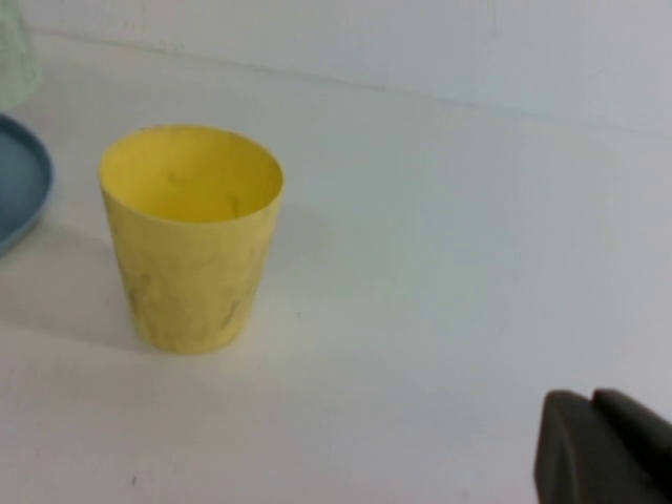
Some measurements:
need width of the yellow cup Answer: Around 0.070 meters, I'd say.
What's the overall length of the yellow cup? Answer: Around 0.107 meters, longest side.
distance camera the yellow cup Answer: Roughly 0.246 meters.
